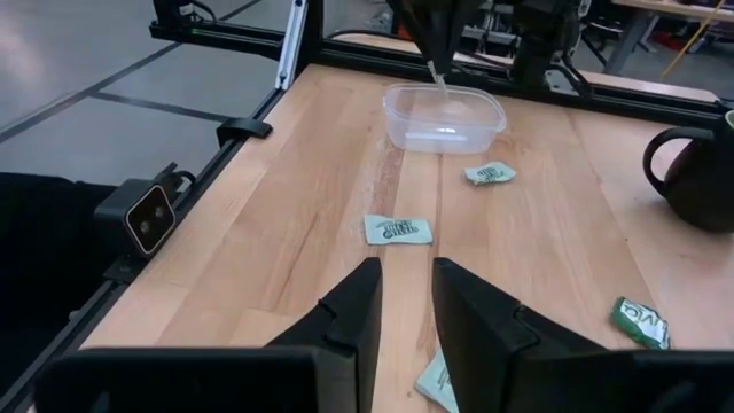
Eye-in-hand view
Estimate the camera's range to the spot at pixel [614, 53]. Tell me briefly.
=> Roughly 2.116 meters.
Tell me if the spot at pixel [671, 281] is beyond 0.69 meters from the camera.
=> no
How far from the camera would you say the spot at pixel [515, 288] is? Answer in a sentence.
=> It's about 0.311 meters away.
